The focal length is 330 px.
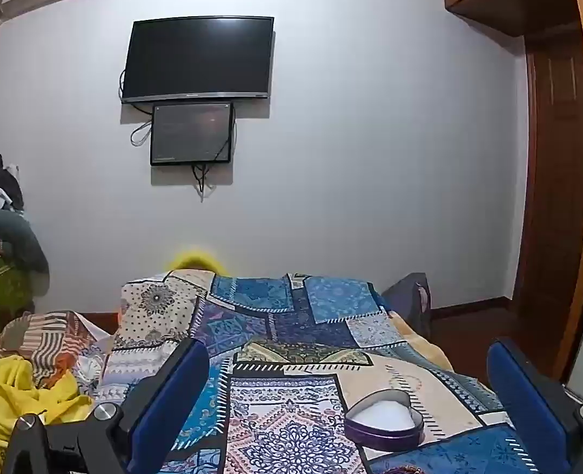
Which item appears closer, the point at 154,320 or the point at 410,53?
the point at 154,320

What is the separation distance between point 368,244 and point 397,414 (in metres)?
1.451

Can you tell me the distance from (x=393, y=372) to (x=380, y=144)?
141.5cm

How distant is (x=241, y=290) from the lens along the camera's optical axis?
102.0cm

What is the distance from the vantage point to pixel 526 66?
1.669 m

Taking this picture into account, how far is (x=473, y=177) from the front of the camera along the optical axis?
1826 millimetres

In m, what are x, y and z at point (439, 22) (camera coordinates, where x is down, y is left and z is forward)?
(-1.346, -0.845, 1.596)

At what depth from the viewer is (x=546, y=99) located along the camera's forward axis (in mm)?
1549

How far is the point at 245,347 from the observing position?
584 mm

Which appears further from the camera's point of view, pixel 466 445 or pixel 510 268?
pixel 510 268

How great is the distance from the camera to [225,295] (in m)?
0.963

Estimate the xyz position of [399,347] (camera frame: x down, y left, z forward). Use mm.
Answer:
(272, -258, 751)

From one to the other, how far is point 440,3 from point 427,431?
2.249 metres

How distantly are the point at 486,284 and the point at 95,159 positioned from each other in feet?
8.314

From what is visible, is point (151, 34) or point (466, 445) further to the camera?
point (151, 34)

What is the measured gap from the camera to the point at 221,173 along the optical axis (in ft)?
5.213

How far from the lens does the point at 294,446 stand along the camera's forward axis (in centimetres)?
36.4
